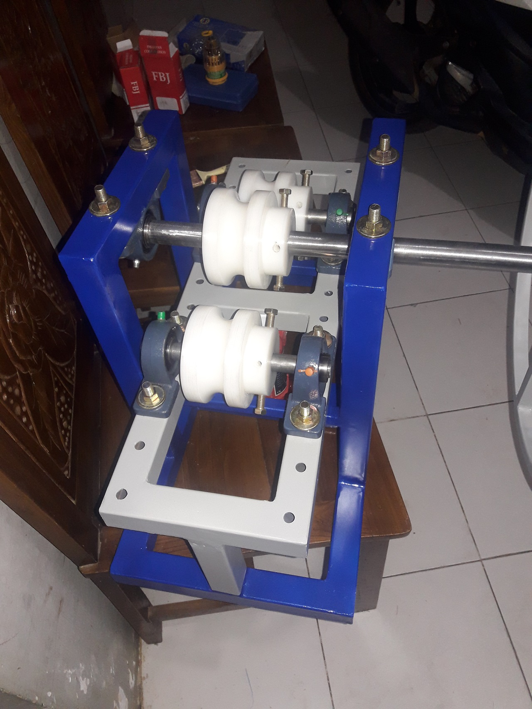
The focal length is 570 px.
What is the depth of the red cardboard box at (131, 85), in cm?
139.5
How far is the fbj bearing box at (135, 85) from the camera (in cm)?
139.5
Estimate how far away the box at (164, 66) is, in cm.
137.5
